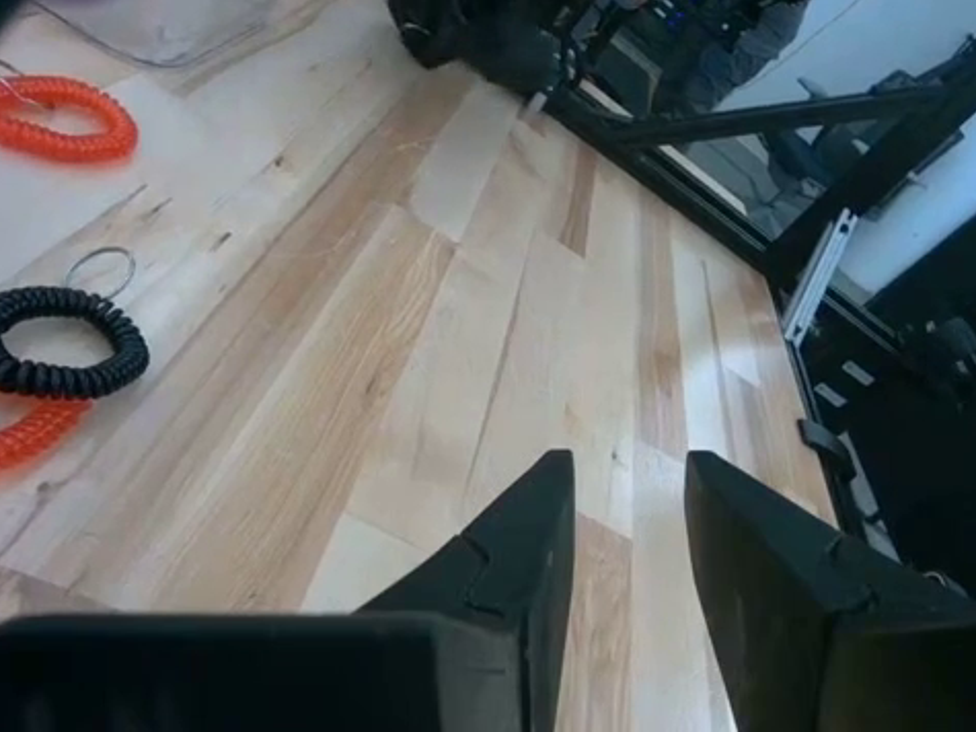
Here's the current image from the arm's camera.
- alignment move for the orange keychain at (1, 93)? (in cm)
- left by 23.3 centimeters, then up by 6.8 centimeters
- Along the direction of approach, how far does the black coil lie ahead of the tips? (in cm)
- about 7.5 centimeters
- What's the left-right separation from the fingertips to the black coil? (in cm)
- left by 16.6 centimeters
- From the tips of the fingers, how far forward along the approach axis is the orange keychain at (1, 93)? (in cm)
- about 17.9 centimeters
